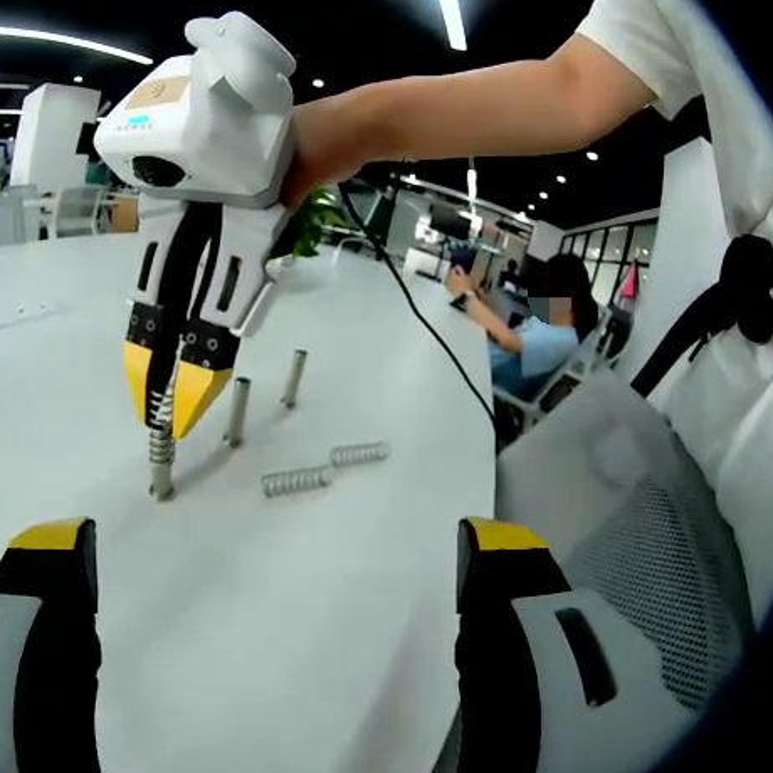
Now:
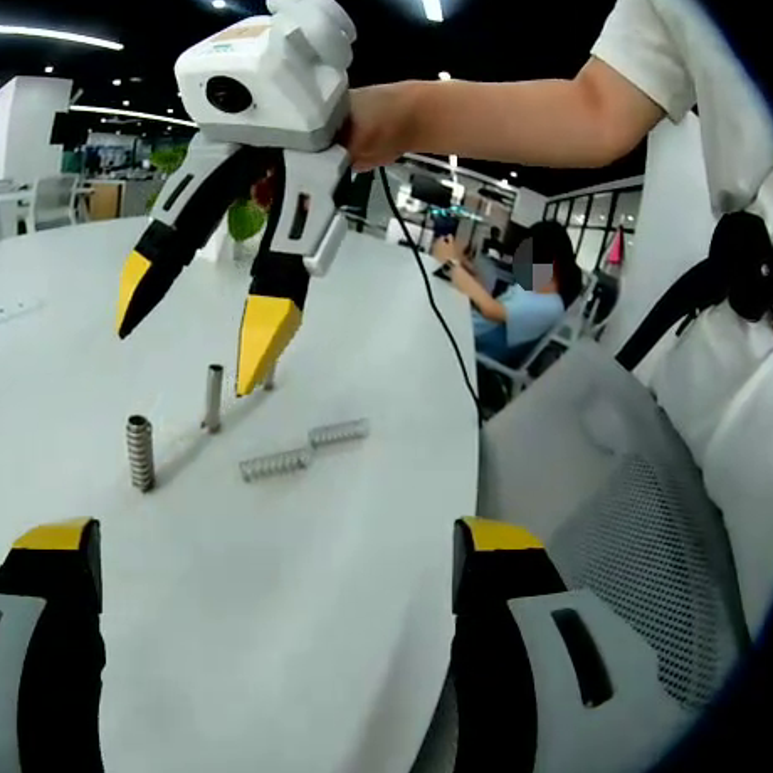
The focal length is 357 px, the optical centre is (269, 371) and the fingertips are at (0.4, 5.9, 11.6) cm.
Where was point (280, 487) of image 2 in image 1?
[300, 503]
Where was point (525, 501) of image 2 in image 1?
[538, 525]
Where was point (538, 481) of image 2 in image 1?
[552, 506]
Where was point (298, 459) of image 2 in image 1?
[319, 477]
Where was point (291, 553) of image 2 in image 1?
[309, 568]
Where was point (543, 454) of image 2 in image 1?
[557, 480]
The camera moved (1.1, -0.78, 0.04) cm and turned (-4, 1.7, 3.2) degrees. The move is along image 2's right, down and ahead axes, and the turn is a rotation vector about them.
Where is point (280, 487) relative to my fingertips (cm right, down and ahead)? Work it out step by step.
Same point in image 1: (300, 503)
Lens distortion: too large to triangulate
Depth ≈ 24.7 cm
Right of the camera ≈ 0.8 cm
Down from the camera ≈ 8.3 cm
Offset = (right, down, depth) - fingertips = (0.8, 8.3, 24.7) - (0.4, 5.9, 11.6) = (0.4, 2.4, 13.1) cm
Between the fingers? no
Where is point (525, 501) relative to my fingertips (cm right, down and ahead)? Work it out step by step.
Same point in image 1: (538, 525)
Lens distortion: too large to triangulate
Depth ≈ 22.7 cm
Right of the camera ≈ 21.4 cm
Down from the camera ≈ 10.9 cm
Offset = (right, down, depth) - fingertips = (21.4, 10.9, 22.7) - (0.4, 5.9, 11.6) = (21.0, 5.0, 11.1) cm
Between the fingers? no
